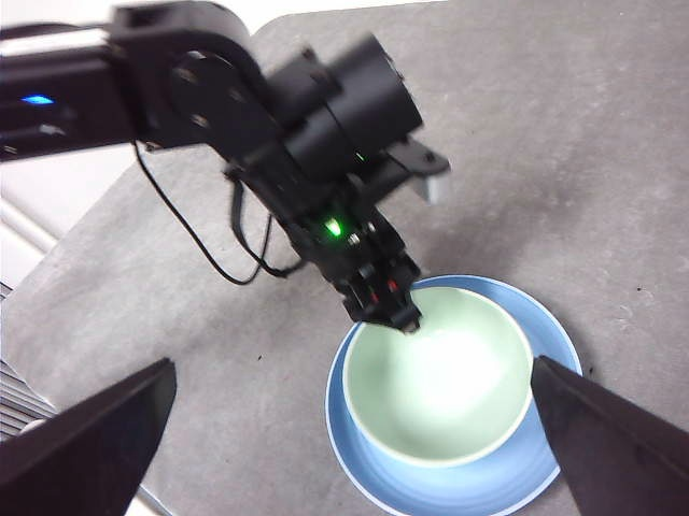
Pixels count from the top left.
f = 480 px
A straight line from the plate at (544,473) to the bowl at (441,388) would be 3.9 in long.
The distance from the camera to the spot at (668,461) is 3.0 in.
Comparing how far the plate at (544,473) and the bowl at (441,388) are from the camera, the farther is the bowl.
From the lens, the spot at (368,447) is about 15.3 in away.
